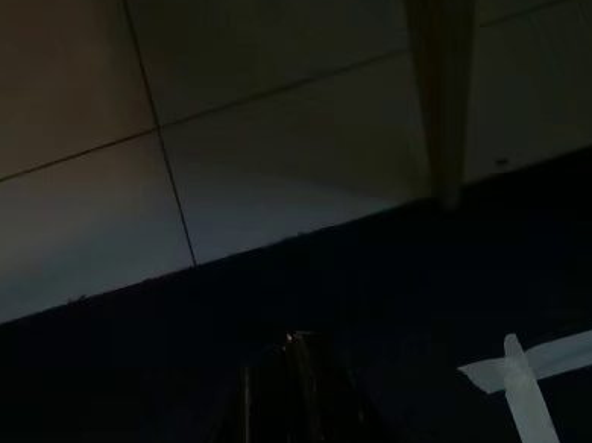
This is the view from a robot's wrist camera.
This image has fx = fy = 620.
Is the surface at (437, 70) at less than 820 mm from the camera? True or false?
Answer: True.
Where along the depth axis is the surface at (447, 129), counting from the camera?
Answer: About 480 mm.
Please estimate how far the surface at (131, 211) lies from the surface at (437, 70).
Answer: About 377 mm.
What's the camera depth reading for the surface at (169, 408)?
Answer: About 579 mm.
